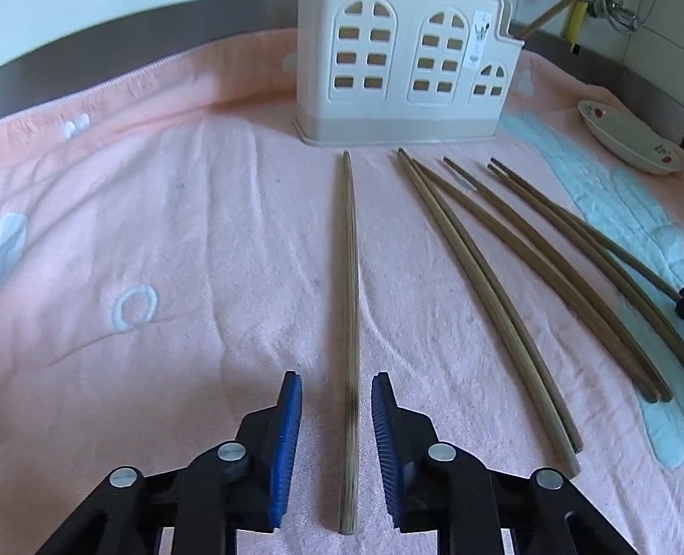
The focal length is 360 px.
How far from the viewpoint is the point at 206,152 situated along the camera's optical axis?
250mm

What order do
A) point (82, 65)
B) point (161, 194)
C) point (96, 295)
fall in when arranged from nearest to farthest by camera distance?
point (96, 295), point (161, 194), point (82, 65)

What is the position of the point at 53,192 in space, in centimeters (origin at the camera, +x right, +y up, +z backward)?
(-22.4, 6.9, -20.9)

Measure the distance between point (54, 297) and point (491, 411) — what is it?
22.9 centimetres

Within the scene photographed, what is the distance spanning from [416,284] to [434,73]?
0.177m

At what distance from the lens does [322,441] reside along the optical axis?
125 mm

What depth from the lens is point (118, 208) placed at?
0.663 feet

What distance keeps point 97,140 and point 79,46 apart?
110 mm

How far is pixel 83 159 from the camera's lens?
238 millimetres

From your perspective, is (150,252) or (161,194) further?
(161,194)

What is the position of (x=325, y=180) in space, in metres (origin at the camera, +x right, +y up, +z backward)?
(-0.011, 0.065, -0.234)

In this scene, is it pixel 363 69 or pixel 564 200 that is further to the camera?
pixel 564 200

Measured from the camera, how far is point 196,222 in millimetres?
198

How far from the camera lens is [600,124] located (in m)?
0.413

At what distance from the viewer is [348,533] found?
0.102 meters

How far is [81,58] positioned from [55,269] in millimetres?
236

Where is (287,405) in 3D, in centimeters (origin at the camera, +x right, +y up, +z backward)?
(-1.5, -3.6, -9.6)

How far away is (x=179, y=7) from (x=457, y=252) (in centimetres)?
32.8

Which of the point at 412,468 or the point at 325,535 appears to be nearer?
the point at 412,468

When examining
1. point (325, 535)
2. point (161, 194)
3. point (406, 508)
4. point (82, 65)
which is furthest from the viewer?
point (82, 65)

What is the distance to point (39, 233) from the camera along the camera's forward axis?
18.0 cm

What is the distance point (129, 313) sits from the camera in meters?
0.153

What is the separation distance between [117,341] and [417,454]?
140mm
